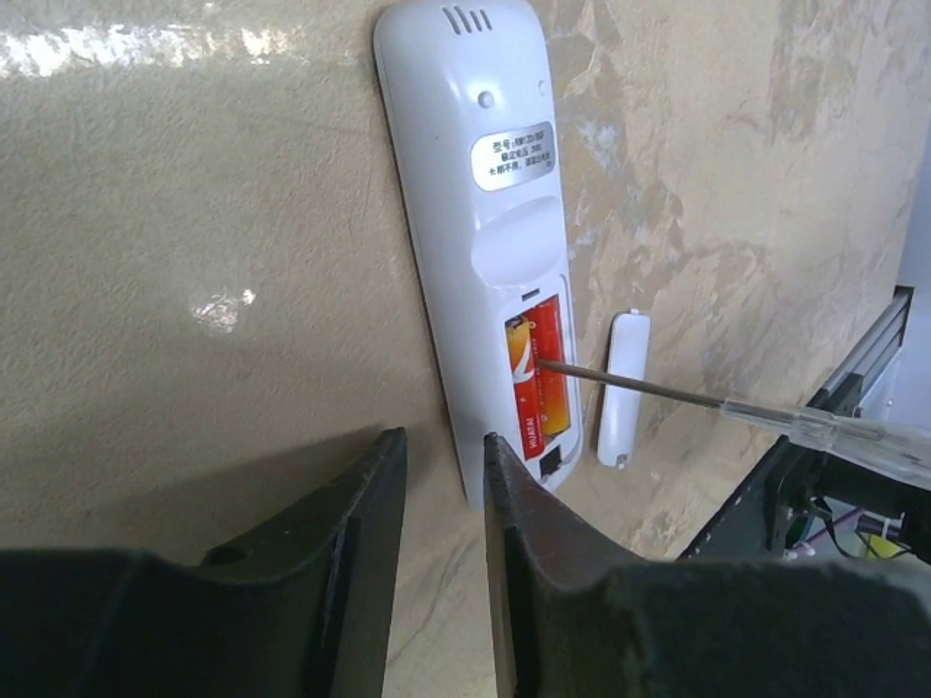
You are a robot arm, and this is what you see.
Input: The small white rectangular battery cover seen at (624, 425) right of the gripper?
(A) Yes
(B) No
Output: (A) Yes
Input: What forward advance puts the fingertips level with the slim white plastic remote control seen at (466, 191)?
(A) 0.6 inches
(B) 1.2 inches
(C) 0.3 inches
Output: (B) 1.2 inches
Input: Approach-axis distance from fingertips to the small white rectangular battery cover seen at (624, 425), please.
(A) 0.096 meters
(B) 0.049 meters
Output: (B) 0.049 meters
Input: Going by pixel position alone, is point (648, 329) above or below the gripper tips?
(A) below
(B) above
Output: (B) above
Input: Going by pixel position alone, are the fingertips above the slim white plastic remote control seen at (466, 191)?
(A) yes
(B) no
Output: (B) no
